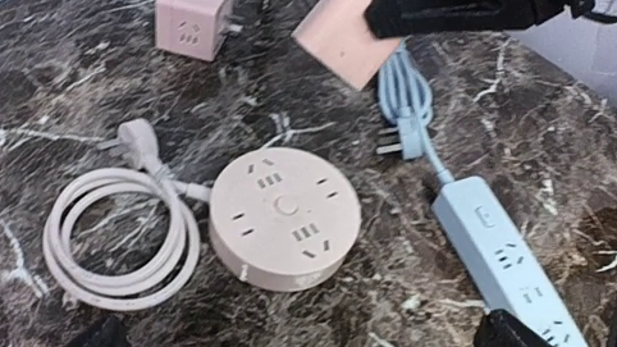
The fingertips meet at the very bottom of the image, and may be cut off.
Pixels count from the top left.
1. how much further does the gripper need to advance to be level with the pink plug at [195, 5]
(Unit: meters)
0.32
2. You're trying to reach the round pink socket hub at [286, 210]. Move left or right?
left
3. Side offset from my fingertips to the pink plug at [195, 5]? (Unit: meters)
left by 0.10
